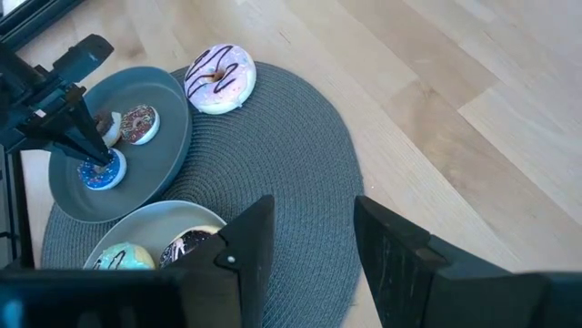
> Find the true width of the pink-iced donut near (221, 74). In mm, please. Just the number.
81
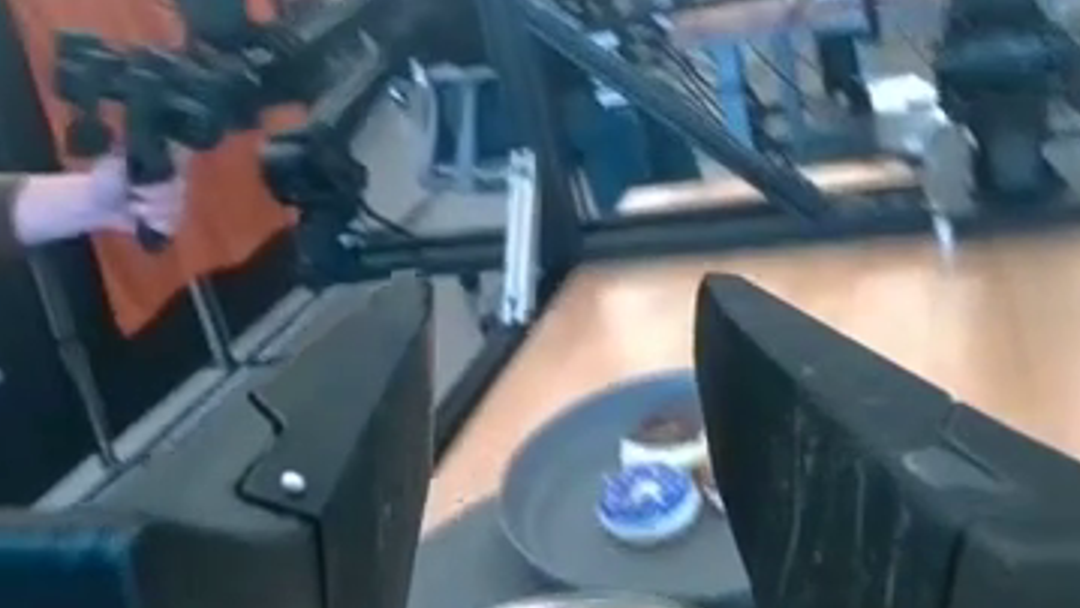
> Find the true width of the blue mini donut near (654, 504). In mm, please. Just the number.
48
